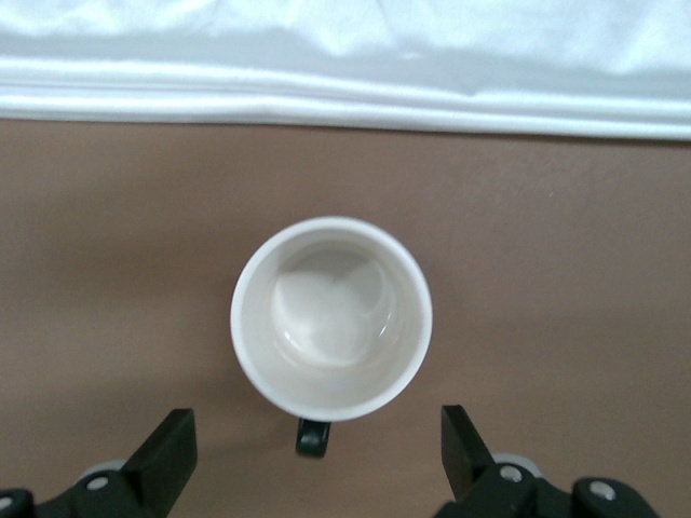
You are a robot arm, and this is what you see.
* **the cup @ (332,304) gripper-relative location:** 0.002m right, 0.021m up, 0.098m forward
